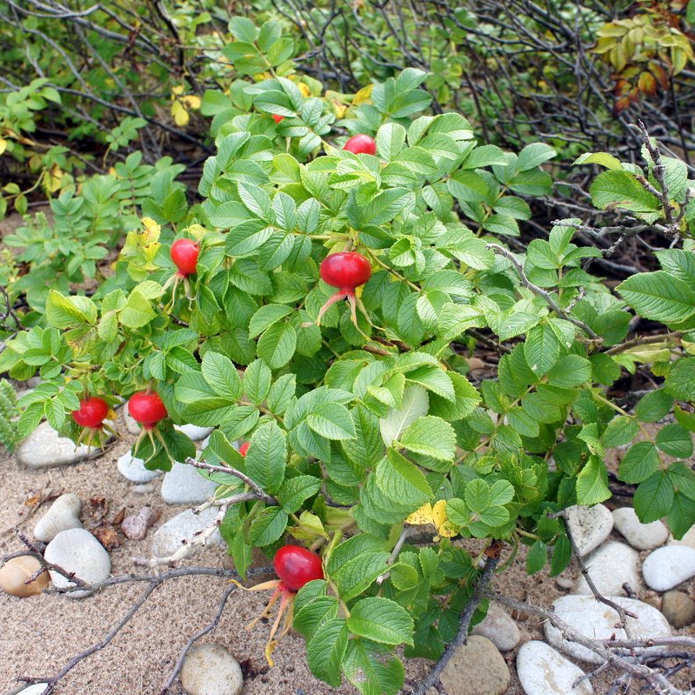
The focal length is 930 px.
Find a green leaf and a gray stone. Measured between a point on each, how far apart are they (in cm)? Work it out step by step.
Green leaf: pixel (658, 297), depth ≈ 41.1 cm
Gray stone: pixel (603, 623), depth ≈ 54.4 cm
Gap in the image plane ≈ 18.5 cm
Depth gap = 54.4 - 41.1 = 13.3 cm
Distance = √(gap in the image plane² + depth gap²) = √(18.5² + 13.3²) = 22.8 cm
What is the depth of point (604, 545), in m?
0.602
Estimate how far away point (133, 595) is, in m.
0.554
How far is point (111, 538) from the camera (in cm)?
59.4
